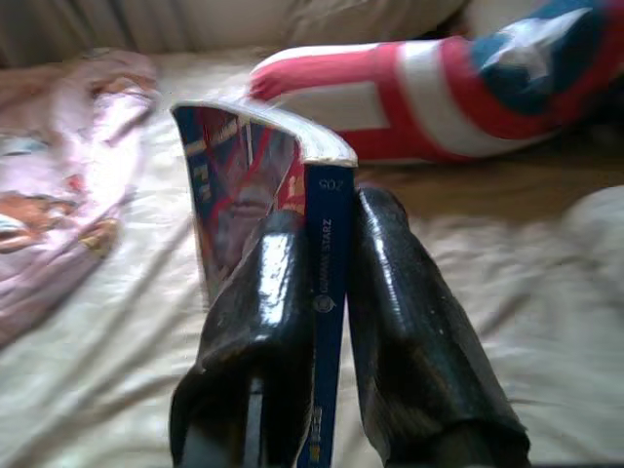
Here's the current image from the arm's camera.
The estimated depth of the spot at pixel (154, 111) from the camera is 100.4cm.
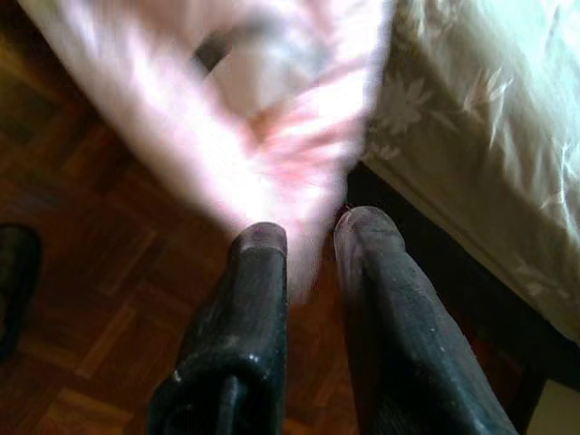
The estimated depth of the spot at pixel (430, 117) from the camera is 46.4cm.
